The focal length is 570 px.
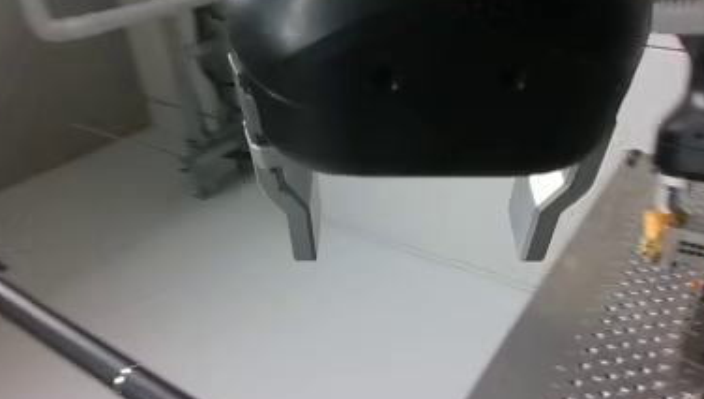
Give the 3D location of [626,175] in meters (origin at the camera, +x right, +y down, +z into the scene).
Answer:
(0.342, -0.030, 0.700)

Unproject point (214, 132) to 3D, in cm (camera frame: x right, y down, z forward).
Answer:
(-49.0, -24.0, 206.0)

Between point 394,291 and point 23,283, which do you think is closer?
point 394,291

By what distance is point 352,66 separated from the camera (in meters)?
0.079

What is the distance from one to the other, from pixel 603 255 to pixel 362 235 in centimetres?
129.4

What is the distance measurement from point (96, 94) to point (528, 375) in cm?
240.3

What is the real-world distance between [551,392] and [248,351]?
43.72 inches

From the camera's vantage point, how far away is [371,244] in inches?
70.14

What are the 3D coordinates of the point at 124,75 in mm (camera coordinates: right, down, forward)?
(-976, -530, 2515)

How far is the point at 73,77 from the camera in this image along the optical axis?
234.6 cm

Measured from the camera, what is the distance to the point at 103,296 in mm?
1637

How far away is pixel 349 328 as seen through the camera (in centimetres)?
146.4

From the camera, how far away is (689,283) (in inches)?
20.15

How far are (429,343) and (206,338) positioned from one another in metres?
0.569

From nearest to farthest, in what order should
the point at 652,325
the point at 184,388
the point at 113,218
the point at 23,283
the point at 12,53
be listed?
the point at 652,325 < the point at 184,388 < the point at 23,283 < the point at 113,218 < the point at 12,53

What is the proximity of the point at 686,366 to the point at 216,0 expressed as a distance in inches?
67.04

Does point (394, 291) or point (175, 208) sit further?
point (175, 208)

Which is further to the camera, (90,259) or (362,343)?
(90,259)

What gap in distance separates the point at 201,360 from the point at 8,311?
0.886 meters

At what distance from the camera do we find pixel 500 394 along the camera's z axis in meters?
0.414

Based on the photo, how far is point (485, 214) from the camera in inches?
59.81

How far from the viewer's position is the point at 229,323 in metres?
1.508

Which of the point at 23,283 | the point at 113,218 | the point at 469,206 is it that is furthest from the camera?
the point at 113,218
